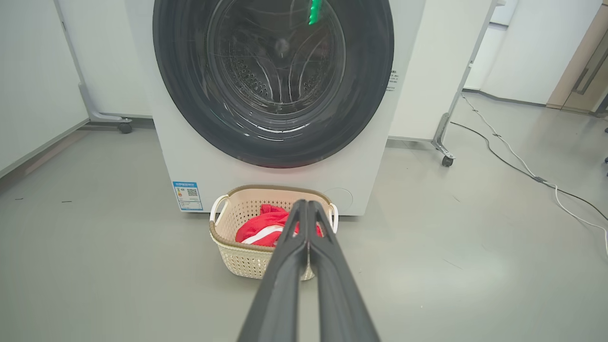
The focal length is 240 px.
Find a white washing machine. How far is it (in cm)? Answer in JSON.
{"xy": [275, 74], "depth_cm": 51.1}
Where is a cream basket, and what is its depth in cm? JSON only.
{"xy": [245, 258], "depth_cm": 46.4}
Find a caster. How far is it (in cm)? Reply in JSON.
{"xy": [448, 160], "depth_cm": 110.3}
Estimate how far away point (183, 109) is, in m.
0.493
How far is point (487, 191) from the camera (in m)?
0.957
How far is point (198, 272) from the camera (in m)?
0.540
